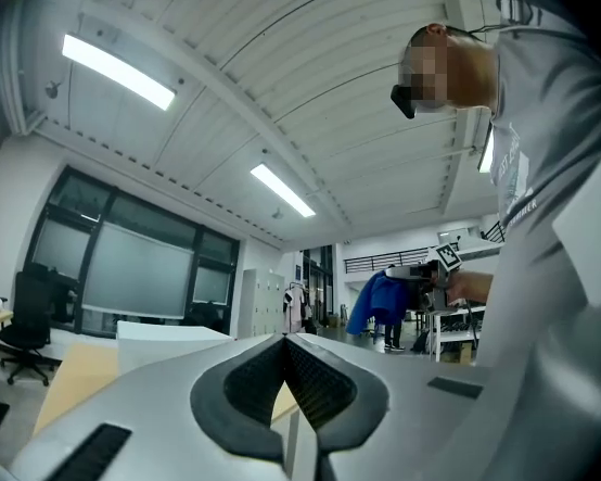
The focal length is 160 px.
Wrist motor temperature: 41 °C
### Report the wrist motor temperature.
The wrist motor temperature is 41 °C.

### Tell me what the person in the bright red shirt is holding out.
The shirt is grey, not red.

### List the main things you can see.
I can see a person in a grey shirt, a black office chair, windows, lockers, ceiling lights, hanging clothes and the gripper's jaws.

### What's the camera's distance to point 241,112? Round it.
123 cm

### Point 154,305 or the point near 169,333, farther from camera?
point 154,305

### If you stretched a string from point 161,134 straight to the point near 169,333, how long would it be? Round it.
227 cm

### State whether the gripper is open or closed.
It looks partly open.

